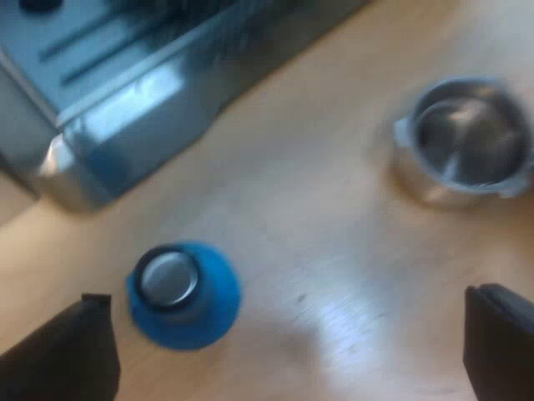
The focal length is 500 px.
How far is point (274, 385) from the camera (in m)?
0.230
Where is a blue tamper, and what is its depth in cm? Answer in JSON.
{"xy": [183, 292], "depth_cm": 17.2}
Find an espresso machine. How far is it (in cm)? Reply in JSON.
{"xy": [125, 100], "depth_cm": 20.7}
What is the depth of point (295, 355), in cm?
23.5
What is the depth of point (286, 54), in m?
0.265
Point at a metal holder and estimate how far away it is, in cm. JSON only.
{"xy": [467, 142], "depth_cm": 25.9}
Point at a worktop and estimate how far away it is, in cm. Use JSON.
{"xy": [334, 242], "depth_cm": 25.2}
